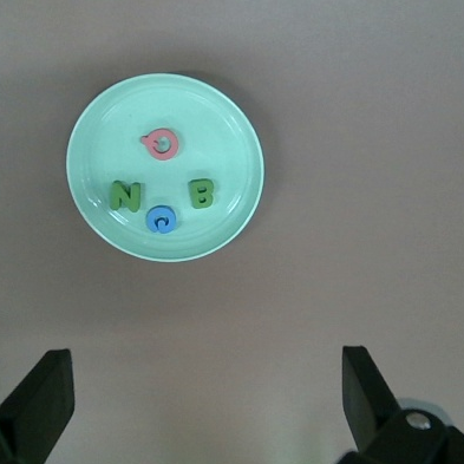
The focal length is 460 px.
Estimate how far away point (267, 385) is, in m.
0.586
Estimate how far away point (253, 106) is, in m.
0.467
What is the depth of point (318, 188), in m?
0.498
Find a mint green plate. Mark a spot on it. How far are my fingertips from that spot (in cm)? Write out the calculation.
Where the fingertips would meet: at (207, 355), depth ~ 16.4 cm
Mint green plate: at (217, 149), depth ~ 47.5 cm
Ahead = object depth - fingertip depth = 47.5 - 16.4 = 31.1 cm
Right of the fingertips ~ -1.0 cm
Down from the fingertips ~ -10.2 cm
Straight-line distance = sqrt(ahead**2 + right**2 + down**2) = sqrt(31.1**2 + (-1.0)**2 + (-10.2)**2) = 32.7 cm
